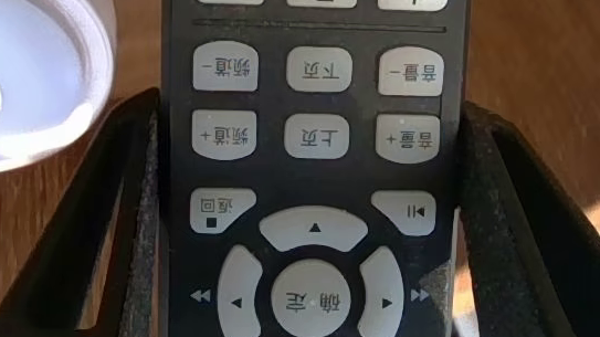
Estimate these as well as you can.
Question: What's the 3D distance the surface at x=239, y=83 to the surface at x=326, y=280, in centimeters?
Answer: Around 3.3 cm

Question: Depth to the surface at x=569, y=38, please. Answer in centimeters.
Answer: Around 20.9 cm

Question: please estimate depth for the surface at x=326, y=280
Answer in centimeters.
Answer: Around 11.2 cm

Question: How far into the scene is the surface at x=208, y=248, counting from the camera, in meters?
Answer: Around 0.111 m

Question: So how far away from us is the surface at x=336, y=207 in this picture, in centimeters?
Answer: Around 11.2 cm

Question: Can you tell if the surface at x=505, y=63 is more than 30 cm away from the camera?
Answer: No

